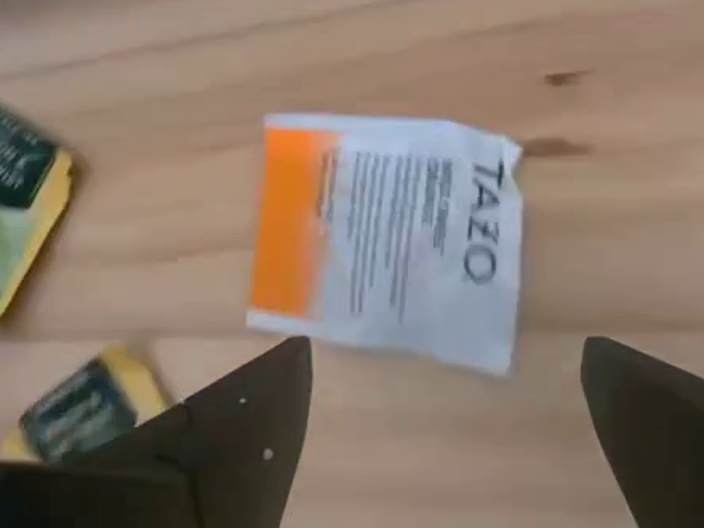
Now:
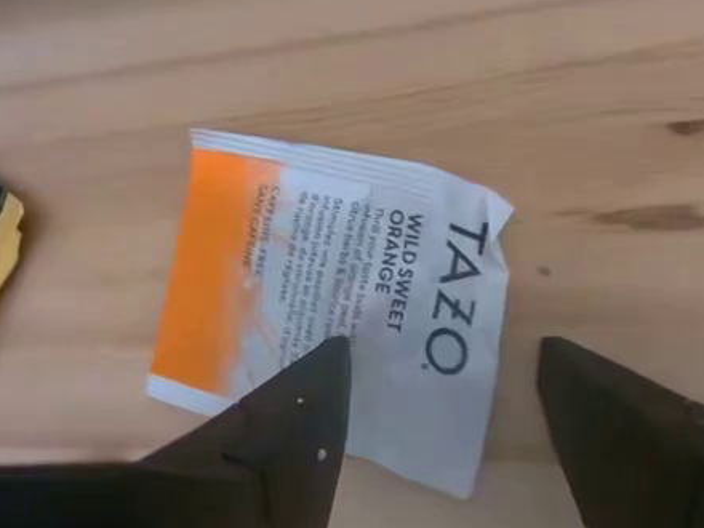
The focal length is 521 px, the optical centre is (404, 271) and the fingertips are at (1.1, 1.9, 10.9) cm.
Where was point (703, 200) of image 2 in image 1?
[581, 133]
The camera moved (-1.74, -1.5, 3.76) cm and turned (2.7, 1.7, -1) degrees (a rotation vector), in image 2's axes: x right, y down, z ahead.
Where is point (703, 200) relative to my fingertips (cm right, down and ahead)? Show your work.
Match in image 1: (581, 133)
Lens distortion: small
Corrected for the turn = (581, 133) rotated by (-2.7, -1.7, 1) degrees = (564, 163)
Disparity in x = 564 - 703 = -139 px
Pixels from centre = 564 - 404 = 160 px
Depth = (focal length * move right - pixels from centre * move ahead) / disparity = (521 * (-1.74) - 160 * 3.76) / (-139) = (-906.54 - 601.6) / (-139) = -1508.14 / (-139) = 10.8 cm
Right of the camera = (x - centre x) * depth / focal length = (703 - 404) * 10.8 / 521 = 6.2 cm
Down from the camera = (y - centre y) * depth / focal length = (200 - 271) * 10.8 / 521 = -1.5 cm
Offset = (right, down, depth) - fingertips = (6.2, -1.5, 10.8) - (1.1, 1.9, 10.9) = (5.1, -3.4, -0.1) cm
Between the fingers? no
